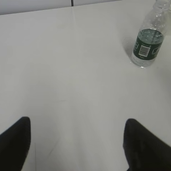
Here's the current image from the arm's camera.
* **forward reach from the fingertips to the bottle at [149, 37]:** 319 mm
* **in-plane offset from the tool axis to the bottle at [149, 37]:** 168 mm right; 17 mm up
